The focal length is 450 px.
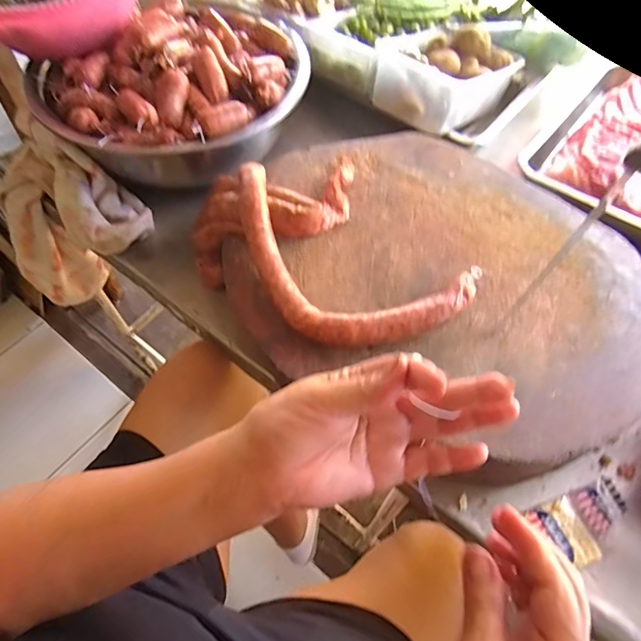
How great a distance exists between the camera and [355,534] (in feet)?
2.794

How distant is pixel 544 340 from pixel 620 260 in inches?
6.04

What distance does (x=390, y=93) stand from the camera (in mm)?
669

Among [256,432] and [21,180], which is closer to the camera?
[256,432]

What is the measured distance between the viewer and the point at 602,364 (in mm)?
431

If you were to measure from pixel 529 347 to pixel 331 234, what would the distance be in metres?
0.235

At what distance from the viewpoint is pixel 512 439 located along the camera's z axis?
1.247 ft

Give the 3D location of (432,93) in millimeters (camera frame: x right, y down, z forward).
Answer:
(154, -311, 617)

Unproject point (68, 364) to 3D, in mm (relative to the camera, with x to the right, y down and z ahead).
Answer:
(-763, 132, 1360)

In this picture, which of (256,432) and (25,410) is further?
(25,410)

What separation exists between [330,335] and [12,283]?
1205 millimetres

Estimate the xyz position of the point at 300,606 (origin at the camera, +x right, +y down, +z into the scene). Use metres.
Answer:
(-0.021, 0.290, 0.455)

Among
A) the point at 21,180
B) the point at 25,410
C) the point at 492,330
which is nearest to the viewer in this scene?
the point at 492,330

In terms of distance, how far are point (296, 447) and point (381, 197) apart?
1.196 feet

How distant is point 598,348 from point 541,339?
0.187 ft

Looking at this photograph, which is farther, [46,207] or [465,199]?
[46,207]

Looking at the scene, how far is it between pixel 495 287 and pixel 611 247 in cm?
15.5

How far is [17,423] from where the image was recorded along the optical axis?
4.553 ft

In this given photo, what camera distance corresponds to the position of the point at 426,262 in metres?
0.483

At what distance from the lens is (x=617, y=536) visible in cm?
43.9

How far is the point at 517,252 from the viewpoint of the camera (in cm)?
49.0

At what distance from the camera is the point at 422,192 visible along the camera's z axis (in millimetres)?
541

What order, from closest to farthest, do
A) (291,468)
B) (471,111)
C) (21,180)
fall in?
(291,468) < (21,180) < (471,111)
